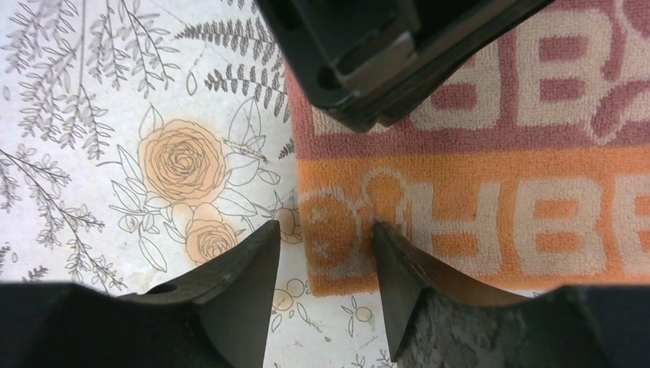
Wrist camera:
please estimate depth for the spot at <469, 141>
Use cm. Estimated at 13.2 cm.
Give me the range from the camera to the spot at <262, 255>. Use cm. Roughly 11.1 cm from the viewpoint.
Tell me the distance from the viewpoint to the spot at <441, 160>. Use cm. Somewhere near 13.4 cm.
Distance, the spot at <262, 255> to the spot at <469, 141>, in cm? Roughly 9.1 cm in a straight line.
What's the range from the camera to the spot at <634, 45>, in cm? Roughly 12.3 cm from the viewpoint.
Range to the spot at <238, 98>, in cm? Estimated at 14.7 cm.
